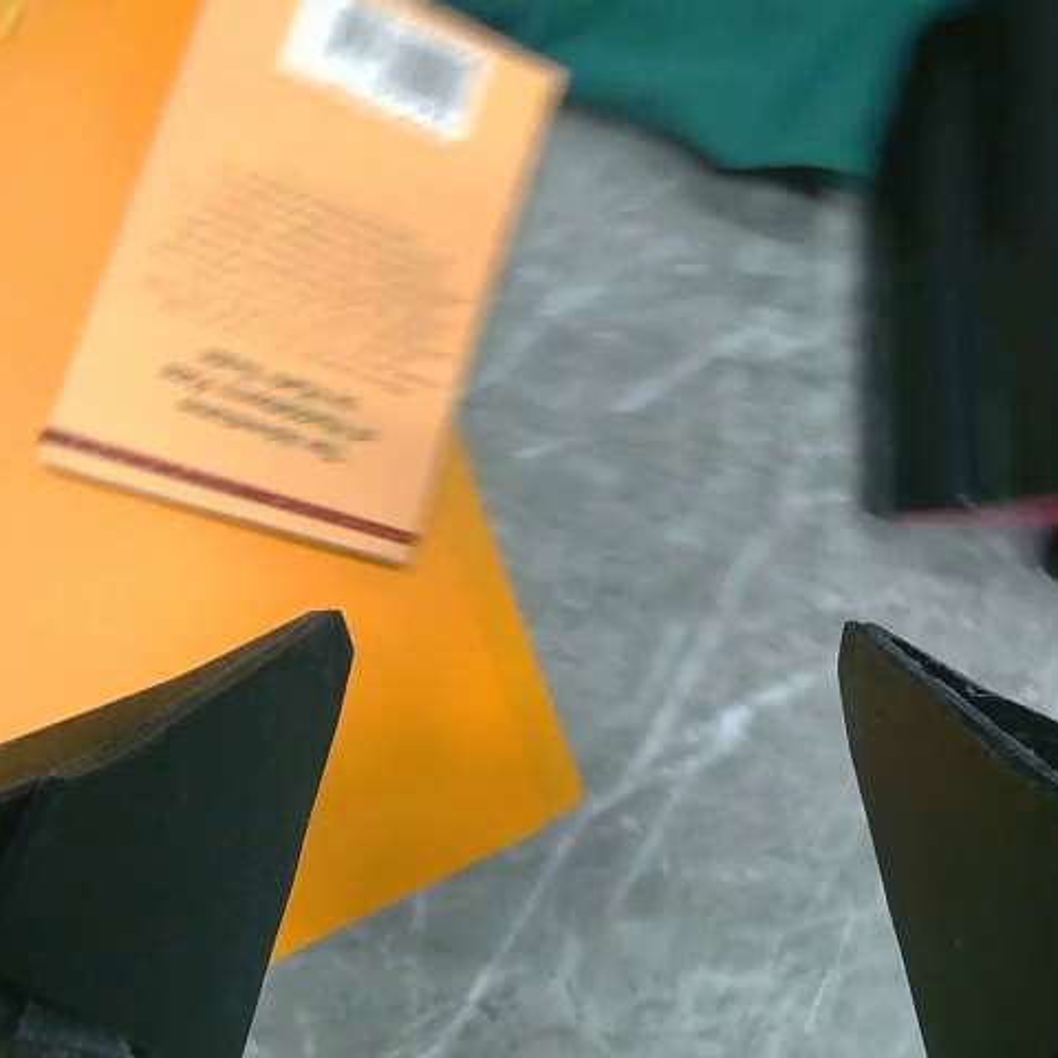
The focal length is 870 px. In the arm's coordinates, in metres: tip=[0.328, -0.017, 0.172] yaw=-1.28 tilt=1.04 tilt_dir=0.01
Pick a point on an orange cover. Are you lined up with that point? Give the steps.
Orange cover: pixel (78, 594)
Where the gripper would land if it went straight down: (417, 625)
Error right in the image: about -0.101 m
Error up in the image: about 0.008 m
Image right, in the arm's axes = (cos(yaw), sin(yaw)) = (cos(-1.28), sin(-1.28)) = (0.287, -0.958)
Image up, in the arm's axes = (-sin(yaw), cos(yaw)) = (0.958, 0.287)
Move = error right * image right + error up * image up = -0.101 * (0.287, -0.958) + 0.008 * (0.958, 0.287) = (-0.021, 0.099) m
Target = tip + move = (0.328, -0.017) + (-0.021, 0.099) = (0.307, 0.082) m
Length of the move = sqrt((-0.021)^2 + 0.099^2) = 0.101 m
Lined up (within 0.02 m)? 0.101 >= 0.02, so no
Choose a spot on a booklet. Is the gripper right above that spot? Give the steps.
Booklet: pixel (272, 358)
Where the gripper would land if it went straight down: (417, 625)
Error right in the image: about -0.050 m
Error up in the image: about 0.080 m
Image right, in the arm's axes = (cos(yaw), sin(yaw)) = (cos(-1.28), sin(-1.28)) = (0.287, -0.958)
Image up, in the arm's axes = (-sin(yaw), cos(yaw)) = (0.958, 0.287)
Move = error right * image right + error up * image up = -0.050 * (0.287, -0.958) + 0.080 * (0.958, 0.287) = (0.062, 0.071) m
Target = tip + move = (0.328, -0.017) + (0.062, 0.071) = (0.390, 0.054) m
Length of the move = sqrt(0.062^2 + 0.071^2) = 0.094 m
Lined up (within 0.02 m)? 0.094 >= 0.02, so no
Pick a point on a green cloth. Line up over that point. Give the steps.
Green cloth: pixel (763, 82)
Where the gripper would land if it went straight down: (417, 625)
Error right in the image: about 0.112 m
Error up in the image: about 0.200 m
Image right, in the arm's axes = (cos(yaw), sin(yaw)) = (cos(-1.28), sin(-1.28)) = (0.287, -0.958)
Image up, in the arm's axes = (-sin(yaw), cos(yaw)) = (0.958, 0.287)
Move = error right * image right + error up * image up = 0.112 * (0.287, -0.958) + 0.200 * (0.958, 0.287) = (0.224, -0.050) m
Target = tip + move = (0.328, -0.017) + (0.224, -0.050) = (0.552, -0.067) m
Length of the move = sqrt(0.224^2 + (-0.050)^2) = 0.230 m
Already lined up (within 0.02 m)? 0.230 >= 0.02, so no
